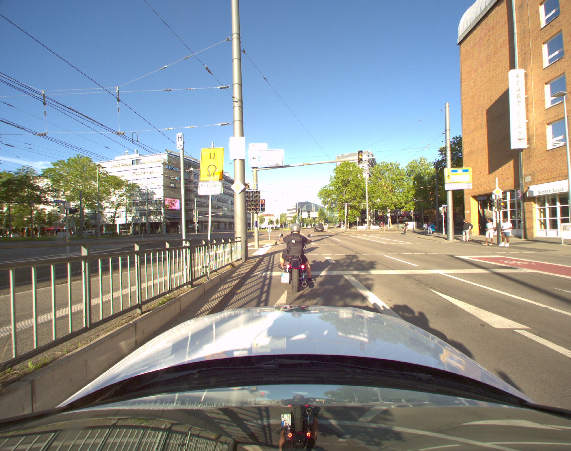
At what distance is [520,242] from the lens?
1408cm

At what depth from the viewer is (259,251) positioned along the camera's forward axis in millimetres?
12436

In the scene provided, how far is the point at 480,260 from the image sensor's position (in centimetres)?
866

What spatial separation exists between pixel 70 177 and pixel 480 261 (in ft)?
235

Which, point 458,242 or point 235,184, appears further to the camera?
point 458,242

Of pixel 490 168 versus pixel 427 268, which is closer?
pixel 427 268

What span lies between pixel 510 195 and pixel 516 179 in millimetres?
1423

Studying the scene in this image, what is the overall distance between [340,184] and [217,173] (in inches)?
2256

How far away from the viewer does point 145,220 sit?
66.4m

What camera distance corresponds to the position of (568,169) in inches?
525

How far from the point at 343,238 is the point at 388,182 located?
45.2 metres

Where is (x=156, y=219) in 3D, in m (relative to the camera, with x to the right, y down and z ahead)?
(-40.63, -1.48, 65.24)

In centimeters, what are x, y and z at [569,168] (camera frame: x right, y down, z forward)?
(1747, -346, 1333)

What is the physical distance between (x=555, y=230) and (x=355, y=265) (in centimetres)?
1671

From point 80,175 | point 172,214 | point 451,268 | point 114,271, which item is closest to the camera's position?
point 114,271

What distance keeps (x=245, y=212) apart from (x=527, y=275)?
9.36 metres

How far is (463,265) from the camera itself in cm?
766

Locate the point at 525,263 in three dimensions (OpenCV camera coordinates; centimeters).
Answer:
(871, 144, 787)

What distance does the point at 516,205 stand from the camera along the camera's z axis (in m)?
16.8

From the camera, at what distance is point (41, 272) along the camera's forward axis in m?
1.67

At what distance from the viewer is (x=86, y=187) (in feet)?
162

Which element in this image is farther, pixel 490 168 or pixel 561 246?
pixel 490 168

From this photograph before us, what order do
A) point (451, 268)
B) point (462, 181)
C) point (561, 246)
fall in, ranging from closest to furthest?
point (451, 268) → point (561, 246) → point (462, 181)
